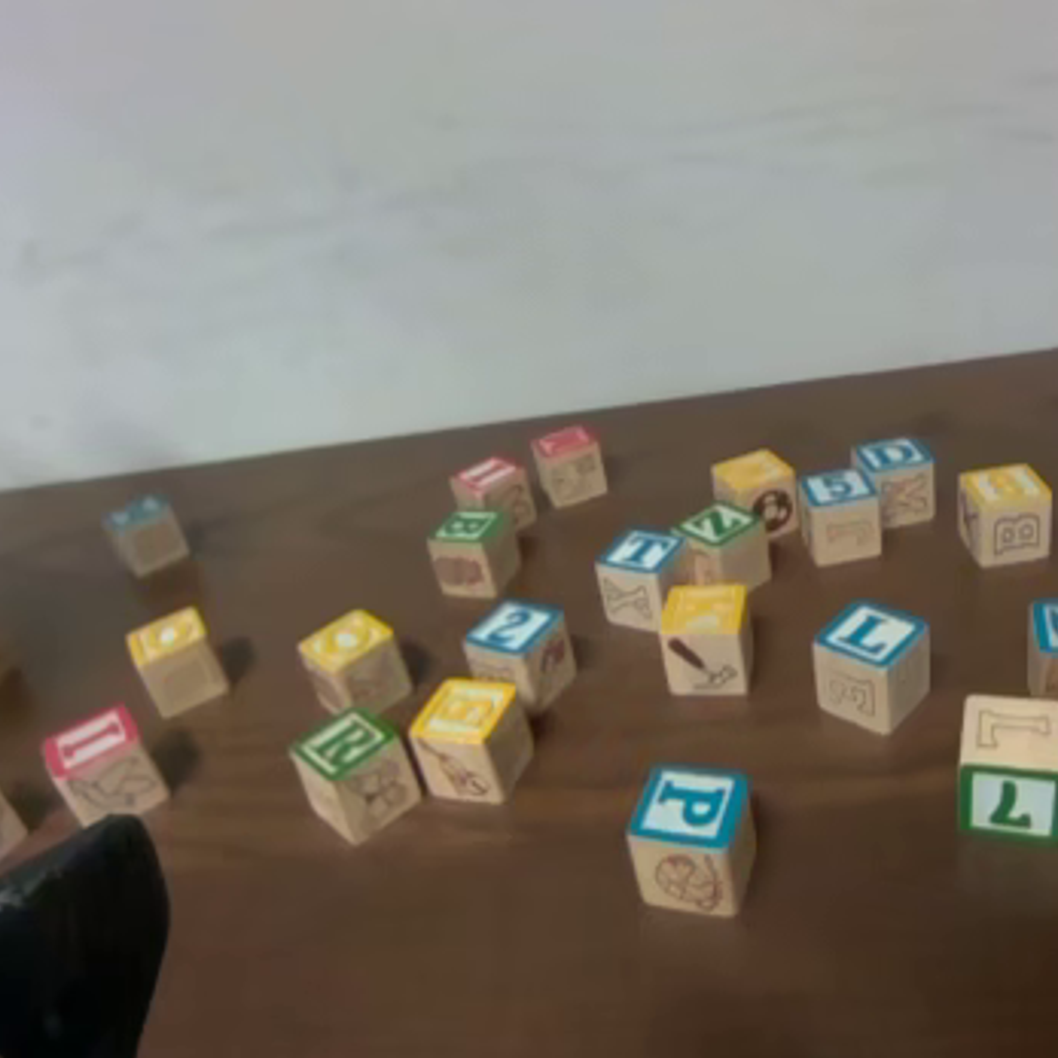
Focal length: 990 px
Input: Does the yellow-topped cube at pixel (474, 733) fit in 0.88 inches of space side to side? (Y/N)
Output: N
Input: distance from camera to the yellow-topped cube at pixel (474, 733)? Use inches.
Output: 13.1 inches
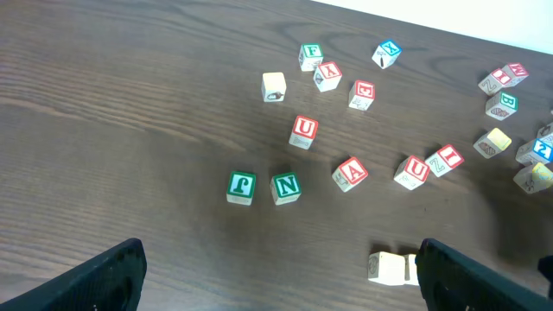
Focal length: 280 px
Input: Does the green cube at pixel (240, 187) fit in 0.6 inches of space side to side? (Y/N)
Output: N
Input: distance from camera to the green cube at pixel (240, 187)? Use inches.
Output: 13.0 inches
